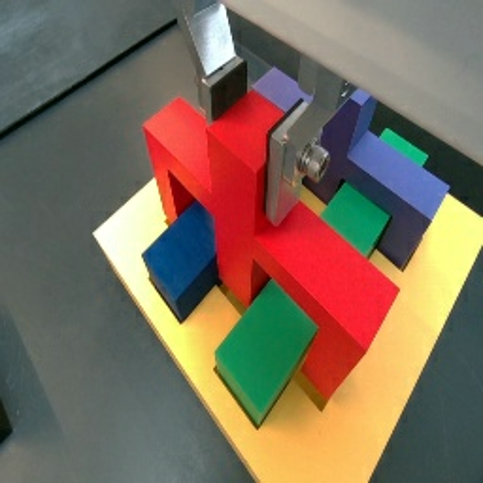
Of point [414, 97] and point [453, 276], point [414, 97] is higher.
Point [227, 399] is 5.4 cm above the work surface.
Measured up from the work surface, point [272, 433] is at 5.5 cm.
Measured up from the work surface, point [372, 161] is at 9.7 cm.
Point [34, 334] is 0.0 cm above the work surface.
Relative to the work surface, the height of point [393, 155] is 9.7 cm.
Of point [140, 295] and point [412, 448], point [412, 448] is lower.
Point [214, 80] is 17.0 cm above the work surface.
